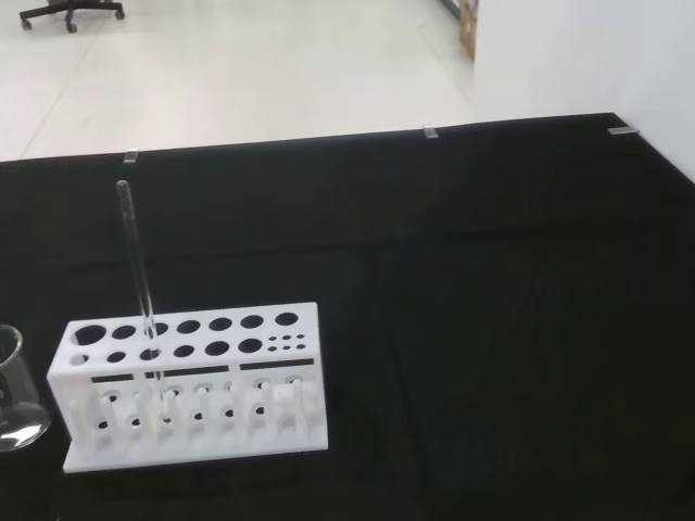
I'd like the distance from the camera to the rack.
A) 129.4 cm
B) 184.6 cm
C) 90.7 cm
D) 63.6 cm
D)
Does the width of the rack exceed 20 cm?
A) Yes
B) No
B)
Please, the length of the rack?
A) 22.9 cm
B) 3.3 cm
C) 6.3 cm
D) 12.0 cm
A)
